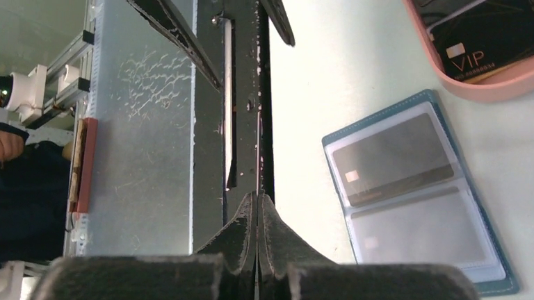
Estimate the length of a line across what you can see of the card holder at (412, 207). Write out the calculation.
Physical span ≈ 10.0 cm
Edge pixels: (352, 243), (474, 189)
Apparent span = √((474 − 352)² + (243 − 189)²) = 133 px
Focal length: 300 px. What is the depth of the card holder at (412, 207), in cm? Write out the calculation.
Distance from the camera = focal length × physical span ÷ apparent span = 300 × 10.0 ÷ 133 = 22.6 cm
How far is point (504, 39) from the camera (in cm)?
21.2
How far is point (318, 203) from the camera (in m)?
0.297
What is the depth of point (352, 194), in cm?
26.6
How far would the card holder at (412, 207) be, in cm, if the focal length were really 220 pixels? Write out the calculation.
Distance from the camera = focal length × physical span ÷ apparent span = 220 × 10.0 ÷ 133 = 16.5 cm
